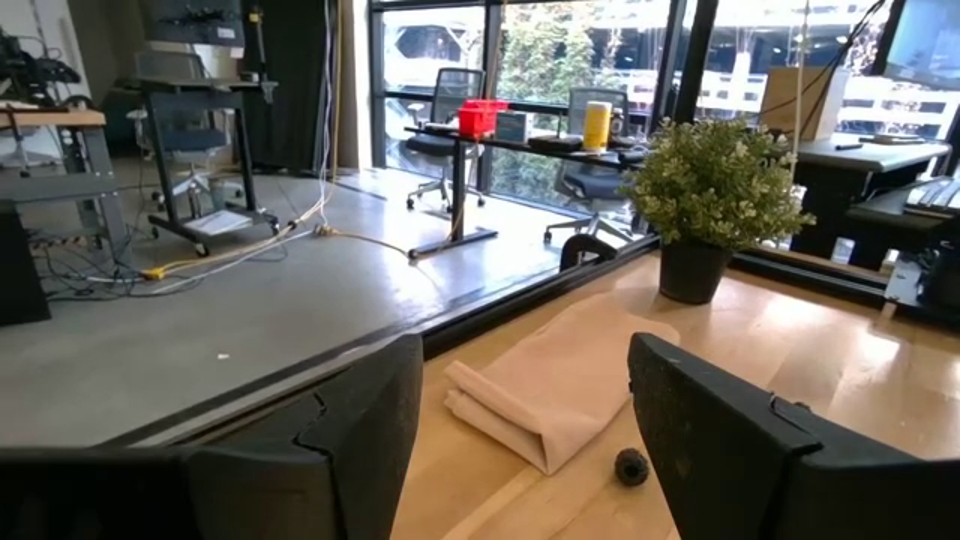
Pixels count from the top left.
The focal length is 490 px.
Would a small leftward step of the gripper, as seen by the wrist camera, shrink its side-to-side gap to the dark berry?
no
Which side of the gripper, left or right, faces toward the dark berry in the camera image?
right
